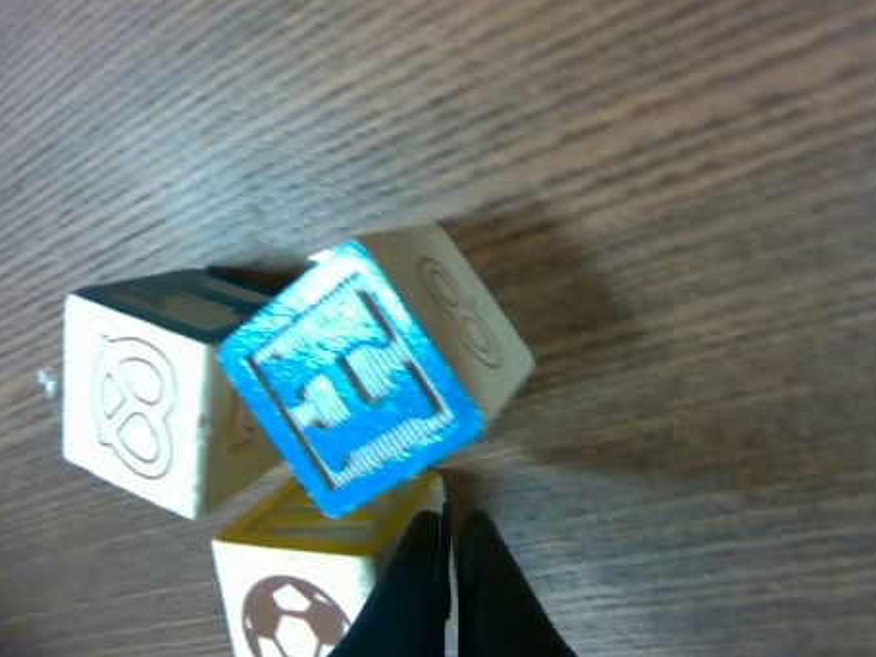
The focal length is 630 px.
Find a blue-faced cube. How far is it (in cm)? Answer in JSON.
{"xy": [378, 361], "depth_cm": 8.1}
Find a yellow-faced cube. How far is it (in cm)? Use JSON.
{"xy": [301, 561], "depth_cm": 9.1}
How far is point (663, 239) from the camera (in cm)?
9.4
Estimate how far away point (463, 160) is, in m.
0.102
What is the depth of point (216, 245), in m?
0.122
